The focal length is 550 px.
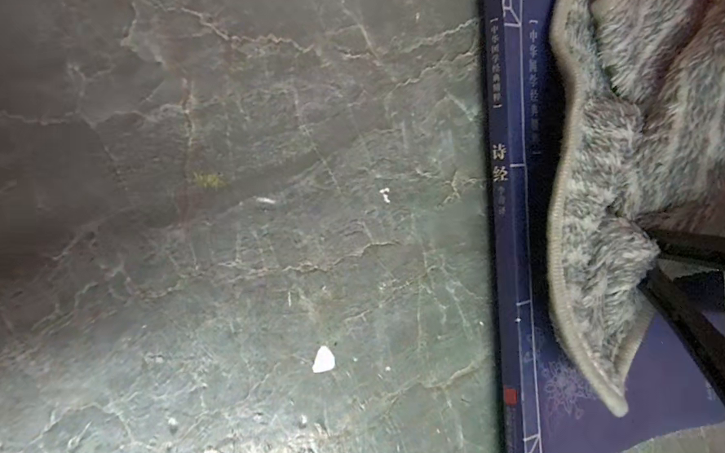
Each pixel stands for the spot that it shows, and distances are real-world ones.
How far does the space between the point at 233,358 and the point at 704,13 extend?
22.9cm

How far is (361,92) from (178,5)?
0.069m

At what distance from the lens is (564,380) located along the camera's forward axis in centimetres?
24.6

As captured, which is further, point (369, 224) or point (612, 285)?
point (612, 285)

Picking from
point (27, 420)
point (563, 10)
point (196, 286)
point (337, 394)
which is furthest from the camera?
point (563, 10)

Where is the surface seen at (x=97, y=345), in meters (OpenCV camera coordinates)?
(-0.076, 0.032, 0.145)

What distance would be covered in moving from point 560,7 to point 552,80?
0.026 metres

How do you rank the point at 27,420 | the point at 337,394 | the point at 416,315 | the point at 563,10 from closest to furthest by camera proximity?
1. the point at 27,420
2. the point at 337,394
3. the point at 416,315
4. the point at 563,10

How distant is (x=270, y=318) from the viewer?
17.6 centimetres

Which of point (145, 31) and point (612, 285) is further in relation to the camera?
point (612, 285)

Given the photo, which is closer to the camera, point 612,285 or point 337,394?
point 337,394

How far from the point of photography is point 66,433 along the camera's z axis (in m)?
0.140

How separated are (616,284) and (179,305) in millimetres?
171

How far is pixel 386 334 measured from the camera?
0.204 meters

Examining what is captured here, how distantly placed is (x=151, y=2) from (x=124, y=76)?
2.3 cm

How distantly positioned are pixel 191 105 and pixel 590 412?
20.2 centimetres

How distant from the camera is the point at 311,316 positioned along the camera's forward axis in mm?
185

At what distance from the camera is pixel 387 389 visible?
20.4 centimetres

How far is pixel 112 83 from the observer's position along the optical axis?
0.478 ft

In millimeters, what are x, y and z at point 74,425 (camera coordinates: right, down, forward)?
(-81, 53, 141)

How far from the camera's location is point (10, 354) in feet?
0.430

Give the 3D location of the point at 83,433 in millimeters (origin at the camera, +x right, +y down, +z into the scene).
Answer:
(-79, 55, 143)

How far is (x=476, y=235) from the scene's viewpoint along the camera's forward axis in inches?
9.07
